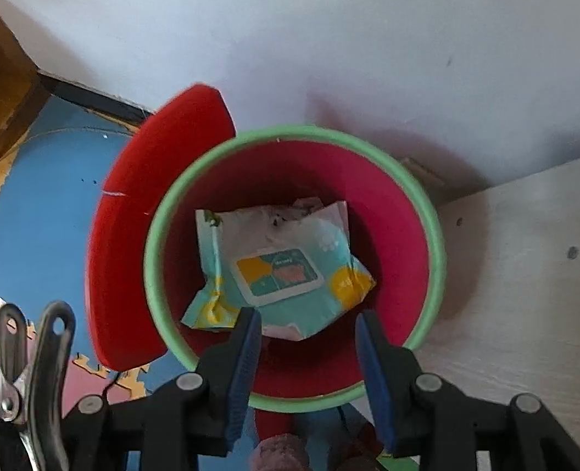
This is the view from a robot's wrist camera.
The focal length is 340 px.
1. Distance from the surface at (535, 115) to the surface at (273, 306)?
around 0.332 m
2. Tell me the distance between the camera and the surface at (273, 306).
around 0.328 m
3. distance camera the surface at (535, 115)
around 0.257 m
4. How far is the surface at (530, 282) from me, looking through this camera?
around 0.271 m
